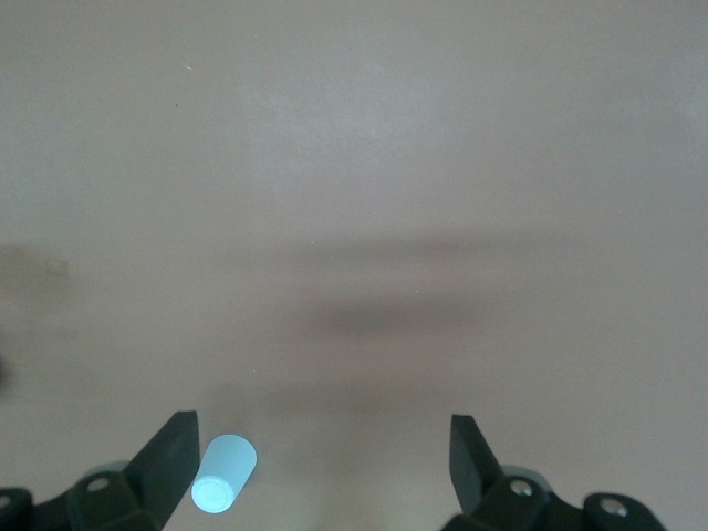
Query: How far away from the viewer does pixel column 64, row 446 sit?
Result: approx. 64.3 cm
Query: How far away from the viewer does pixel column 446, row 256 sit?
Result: approx. 56.7 cm
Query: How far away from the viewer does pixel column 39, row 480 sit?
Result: approx. 65.7 cm
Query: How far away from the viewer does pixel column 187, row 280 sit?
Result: approx. 58.3 cm
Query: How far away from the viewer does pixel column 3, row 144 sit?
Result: approx. 55.0 cm
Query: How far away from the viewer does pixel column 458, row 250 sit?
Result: approx. 56.5 cm
